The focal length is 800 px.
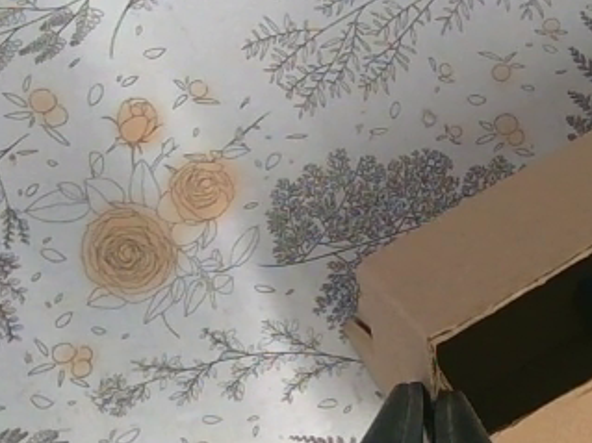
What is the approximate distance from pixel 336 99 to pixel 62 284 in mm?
144

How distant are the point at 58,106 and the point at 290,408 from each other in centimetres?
16.3

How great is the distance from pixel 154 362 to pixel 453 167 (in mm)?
160

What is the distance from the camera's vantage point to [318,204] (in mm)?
367

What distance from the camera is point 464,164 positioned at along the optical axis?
0.368 meters

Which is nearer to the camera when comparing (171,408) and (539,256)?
(539,256)

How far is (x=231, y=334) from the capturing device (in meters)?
0.363

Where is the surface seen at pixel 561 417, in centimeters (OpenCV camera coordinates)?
(6.1, 4.5, 17.3)

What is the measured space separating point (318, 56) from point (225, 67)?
41mm

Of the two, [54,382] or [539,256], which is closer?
[539,256]

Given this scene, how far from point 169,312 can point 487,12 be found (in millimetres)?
199

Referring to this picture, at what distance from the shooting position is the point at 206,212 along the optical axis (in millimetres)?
366

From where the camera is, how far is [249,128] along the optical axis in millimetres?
368

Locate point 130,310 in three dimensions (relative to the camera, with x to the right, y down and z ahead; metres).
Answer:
(-0.070, 0.039, 0.363)

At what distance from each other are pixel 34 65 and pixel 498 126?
203 millimetres

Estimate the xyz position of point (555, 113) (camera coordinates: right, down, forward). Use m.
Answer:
(0.123, -0.052, 0.370)

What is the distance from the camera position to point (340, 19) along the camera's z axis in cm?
37.1

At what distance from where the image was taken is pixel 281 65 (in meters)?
0.370

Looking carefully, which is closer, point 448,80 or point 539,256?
point 539,256

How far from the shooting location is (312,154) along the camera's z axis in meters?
0.368

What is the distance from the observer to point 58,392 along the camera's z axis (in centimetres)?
36.1
